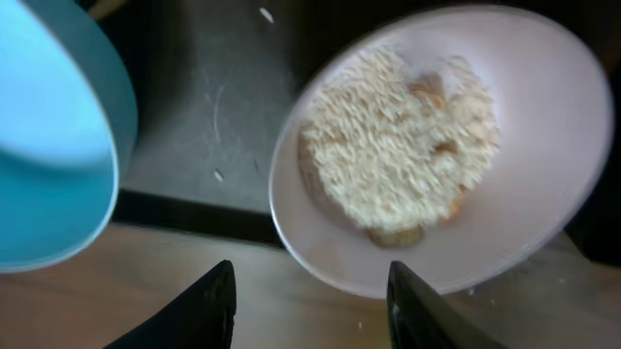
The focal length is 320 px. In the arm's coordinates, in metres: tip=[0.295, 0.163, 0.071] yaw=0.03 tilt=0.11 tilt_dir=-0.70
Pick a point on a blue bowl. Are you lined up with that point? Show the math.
Blue bowl: at (49, 145)
Where the gripper would land: (297, 191)
Error right in the picture ~ -0.116 m
Error up in the picture ~ 0.016 m
Picture right, in the arm's axes = (cos(yaw), sin(yaw)) = (cos(0.03), sin(0.03)) = (1.000, 0.030)
Picture up, in the arm's axes = (-sin(yaw), cos(yaw)) = (-0.030, 1.000)
Move = error right * picture right + error up * picture up = -0.116 * (1.000, 0.030) + 0.016 * (-0.030, 1.000) = (-0.116, 0.013) m
Target = tip + move = (0.295, 0.163) + (-0.116, 0.013) = (0.179, 0.176) m
Length of the move = sqrt((-0.116)**2 + 0.013**2) = 0.117 m
Lined up (within 0.02 m)? 0.117 >= 0.02, so no
